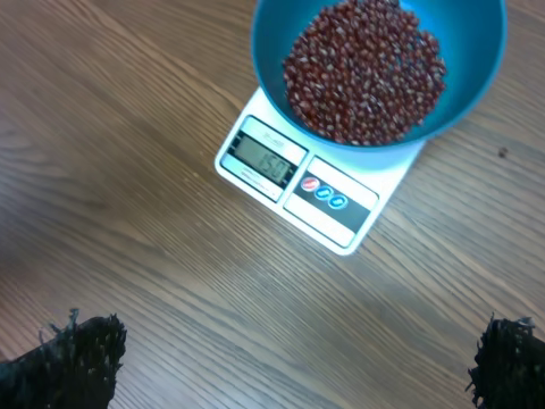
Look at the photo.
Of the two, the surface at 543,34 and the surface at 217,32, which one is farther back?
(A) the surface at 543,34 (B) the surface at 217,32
B
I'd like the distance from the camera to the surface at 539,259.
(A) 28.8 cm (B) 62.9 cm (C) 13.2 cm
A
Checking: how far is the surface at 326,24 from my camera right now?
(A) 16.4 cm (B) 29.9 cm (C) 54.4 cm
B
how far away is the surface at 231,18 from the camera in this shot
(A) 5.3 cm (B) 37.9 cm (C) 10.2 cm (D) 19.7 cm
B
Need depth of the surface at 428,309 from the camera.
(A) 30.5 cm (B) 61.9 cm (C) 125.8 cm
A
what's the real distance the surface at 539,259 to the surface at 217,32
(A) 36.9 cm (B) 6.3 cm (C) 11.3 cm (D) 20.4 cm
A
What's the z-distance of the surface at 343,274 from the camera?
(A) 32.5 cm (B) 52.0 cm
A
